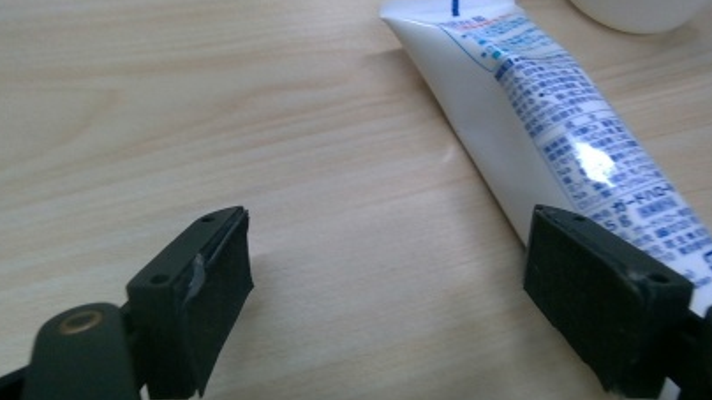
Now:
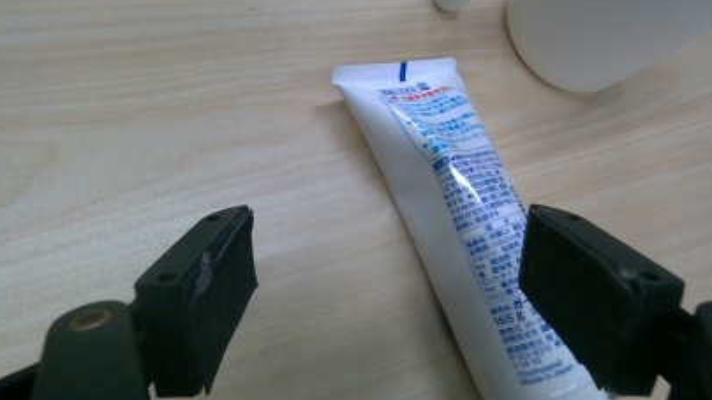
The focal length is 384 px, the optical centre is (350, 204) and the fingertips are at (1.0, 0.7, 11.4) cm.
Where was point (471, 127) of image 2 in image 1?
[538, 38]
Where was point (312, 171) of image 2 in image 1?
[364, 111]
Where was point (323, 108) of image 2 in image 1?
[376, 56]
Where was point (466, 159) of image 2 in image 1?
[533, 60]
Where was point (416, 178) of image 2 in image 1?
[478, 97]
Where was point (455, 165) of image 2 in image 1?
[520, 66]
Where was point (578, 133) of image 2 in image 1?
[653, 74]
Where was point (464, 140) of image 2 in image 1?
[530, 49]
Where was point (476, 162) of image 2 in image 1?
[547, 63]
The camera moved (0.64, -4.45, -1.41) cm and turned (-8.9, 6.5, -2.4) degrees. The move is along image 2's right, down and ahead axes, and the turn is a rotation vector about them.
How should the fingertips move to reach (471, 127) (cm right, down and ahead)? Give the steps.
Same point in image 1: (538, 38)
Lens distortion: small
With the camera's turn undone = (538, 38) rotated by (8.9, -6.5, 2.4) degrees = (507, -20)
Shift in y = -20 - 127 = -147 px
Pixels from centre = -20 - 204 = -224 px
Depth = (focal length × move down - pixels from centre × move ahead) / shift = (384 × (-4.45) - (-224) × (-1.41)) / (-147) = (-1708.8 - 315.84) / (-147) = -2024.64 / (-147) = 13.8 cm
Right of the camera = (x - centre x) × depth / focal length = (471 - 350) × 13.8 / 384 = 4.3 cm
Down from the camera = (y - centre y) × depth / focal length = (127 - 204) × 13.8 / 384 = -2.8 cm
Offset = (right, down, depth) - fingertips = (4.3, -2.8, 13.8) - (1.0, 0.7, 11.4) = (3.3, -3.5, 2.4) cm
Between the fingers? no
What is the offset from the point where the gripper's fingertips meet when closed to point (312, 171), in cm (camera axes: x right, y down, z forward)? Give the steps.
Same point in image 1: (364, 111)
Lens distortion: small
With the camera's turn undone = (364, 111) rotated by (8.9, -6.5, 2.4) degrees = (325, 44)
Shift in y = 44 - 171 = -127 px
Pixels from centre = 44 - 204 = -160 px
Depth = (focal length × move down - pixels from centre × move ahead) / shift = (384 × (-4.45) - (-160) × (-1.41)) / (-127) = (-1708.8 - 225.6) / (-127) = -1934.4 / (-127) = 15.2 cm
Right of the camera = (x - centre x) × depth / focal length = (312 - 350) × 15.2 / 384 = -1.5 cm
Down from the camera = (y - centre y) × depth / focal length = (171 - 204) × 15.2 / 384 = -1.3 cm
Offset = (right, down, depth) - fingertips = (-1.5, -1.3, 15.2) - (1.0, 0.7, 11.4) = (-2.5, -2.0, 3.8) cm
Between the fingers? no
